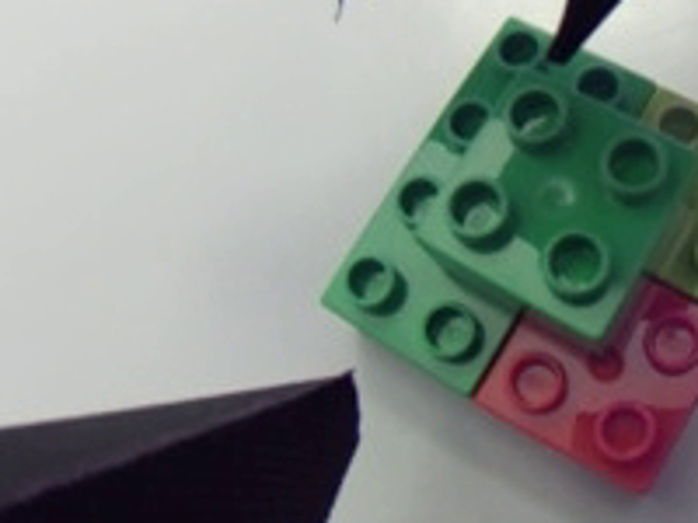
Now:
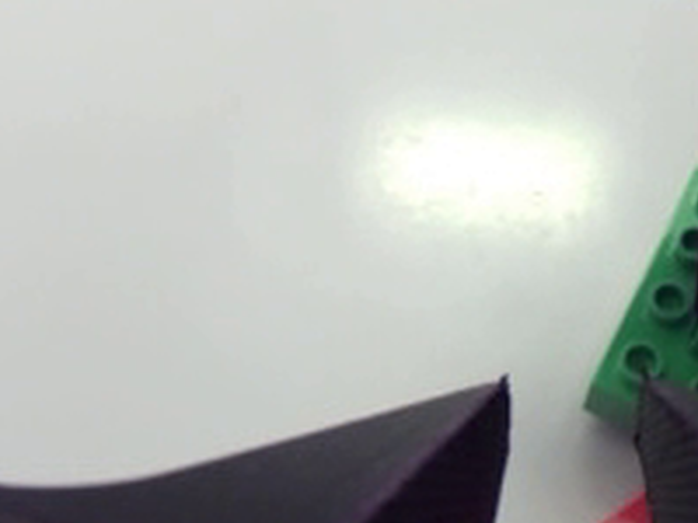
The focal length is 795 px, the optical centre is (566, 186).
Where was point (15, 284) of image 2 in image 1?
[11, 49]
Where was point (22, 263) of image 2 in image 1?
[17, 29]
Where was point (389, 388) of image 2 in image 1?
[365, 40]
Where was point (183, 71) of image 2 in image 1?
out of view
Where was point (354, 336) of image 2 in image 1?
out of view
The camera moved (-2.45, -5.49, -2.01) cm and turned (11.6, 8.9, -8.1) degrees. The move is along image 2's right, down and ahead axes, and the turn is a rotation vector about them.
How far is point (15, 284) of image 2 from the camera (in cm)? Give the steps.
Same point in image 1: (11, 49)
Lens distortion: too large to triangulate
Depth by eye ≈ 18.3 cm
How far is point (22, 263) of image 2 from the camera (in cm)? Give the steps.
Same point in image 1: (17, 29)
Lens distortion: too large to triangulate
Depth by eye ≈ 18.6 cm
